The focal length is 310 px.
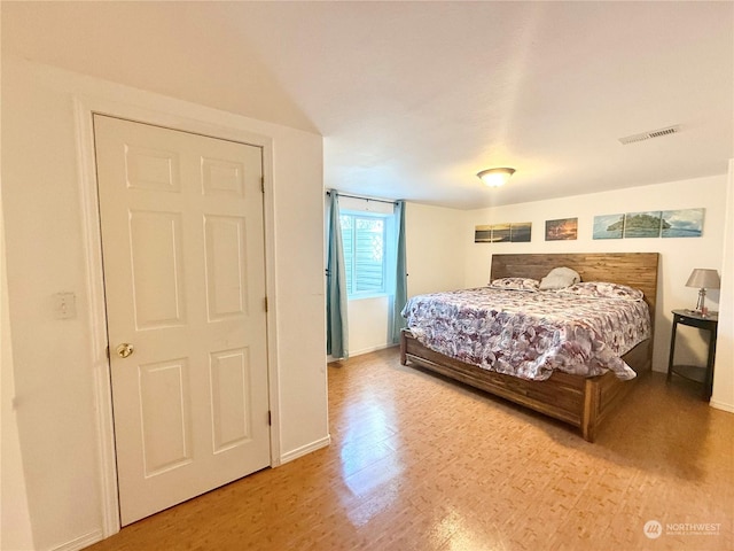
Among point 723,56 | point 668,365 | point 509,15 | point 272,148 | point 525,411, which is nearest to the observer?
point 509,15

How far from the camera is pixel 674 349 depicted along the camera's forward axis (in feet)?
11.2

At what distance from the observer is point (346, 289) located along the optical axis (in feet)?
13.0

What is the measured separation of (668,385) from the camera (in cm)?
314

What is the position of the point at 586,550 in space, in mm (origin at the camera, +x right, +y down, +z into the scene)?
(991, 1239, 1395)

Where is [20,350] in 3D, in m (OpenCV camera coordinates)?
(-1.43, 0.31, 1.27)

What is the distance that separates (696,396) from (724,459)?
116 centimetres

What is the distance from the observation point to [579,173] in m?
2.99

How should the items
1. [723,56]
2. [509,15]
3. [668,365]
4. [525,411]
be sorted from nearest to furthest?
[509,15] < [723,56] < [525,411] < [668,365]

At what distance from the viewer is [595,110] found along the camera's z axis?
5.52 feet

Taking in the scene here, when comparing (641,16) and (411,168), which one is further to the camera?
(411,168)

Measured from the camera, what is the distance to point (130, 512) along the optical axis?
5.10 feet

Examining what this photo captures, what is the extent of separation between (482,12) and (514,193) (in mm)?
3300

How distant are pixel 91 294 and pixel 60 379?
388 millimetres

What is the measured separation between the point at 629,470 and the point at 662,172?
2.73m

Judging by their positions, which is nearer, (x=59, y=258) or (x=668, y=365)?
(x=59, y=258)

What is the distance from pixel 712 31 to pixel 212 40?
5.90 feet

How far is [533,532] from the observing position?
150 cm

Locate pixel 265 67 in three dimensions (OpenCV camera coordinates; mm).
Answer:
(-431, -884, 1312)

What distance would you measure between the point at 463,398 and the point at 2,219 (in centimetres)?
322

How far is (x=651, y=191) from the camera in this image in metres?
3.50

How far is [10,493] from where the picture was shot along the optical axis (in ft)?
3.84
